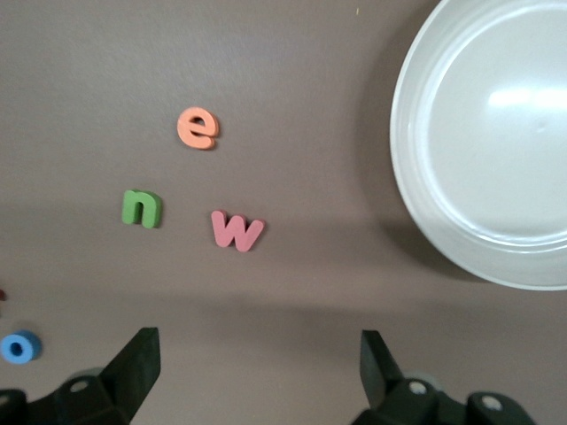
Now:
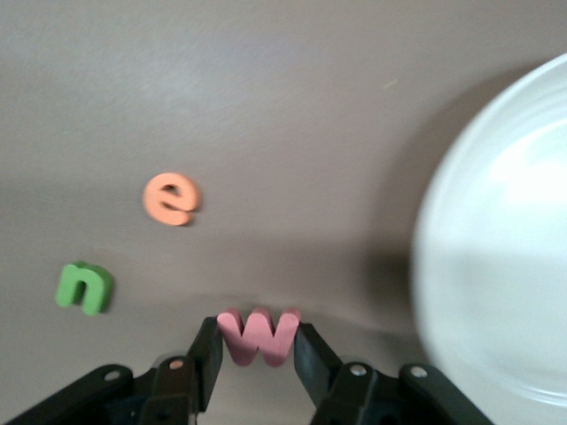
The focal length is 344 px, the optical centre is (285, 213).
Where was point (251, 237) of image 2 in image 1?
[264, 151]
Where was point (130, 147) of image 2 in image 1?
[162, 91]
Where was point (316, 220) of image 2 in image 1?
[314, 130]
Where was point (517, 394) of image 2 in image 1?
[489, 251]
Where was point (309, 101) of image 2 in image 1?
[297, 34]
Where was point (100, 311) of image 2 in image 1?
[156, 225]
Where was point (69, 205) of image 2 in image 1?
[122, 144]
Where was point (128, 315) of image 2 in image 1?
[177, 225]
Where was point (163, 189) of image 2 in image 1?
[191, 120]
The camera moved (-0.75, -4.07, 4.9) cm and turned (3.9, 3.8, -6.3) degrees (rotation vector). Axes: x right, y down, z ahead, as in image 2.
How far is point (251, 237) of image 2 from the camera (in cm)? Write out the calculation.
Match in image 1: (264, 151)
Lens distortion: small
Corrected for the turn = (264, 151) rotated by (-3.9, -3.8, 6.3) degrees = (247, 171)
Parallax in y = 171 − 237 = -66 px
Pixels from centre = 171 − 213 = -42 px
Depth = (focal length × move down − pixels from centre × move ahead) / parallax = (344 × (-4.07) − (-42) × 4.9) / (-66) = (-1400.08 − (-205.8)) / (-66) = -1194.28 / (-66) = 18.1 cm
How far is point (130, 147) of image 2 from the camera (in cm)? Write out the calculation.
Match in image 1: (162, 91)
Lens distortion: small
Corrected for the turn = (162, 91) rotated by (-3.9, -3.8, 6.3) degrees = (152, 100)
Parallax in y = 100 − 147 = -47 px
Pixels from centre = 100 − 213 = -113 px
Depth = (focal length × move down − pixels from centre × move ahead) / parallax = (344 × (-4.07) − (-113) × 4.9) / (-47) = (-1400.08 − (-553.7)) / (-47) = -846.38 / (-47) = 18.0 cm
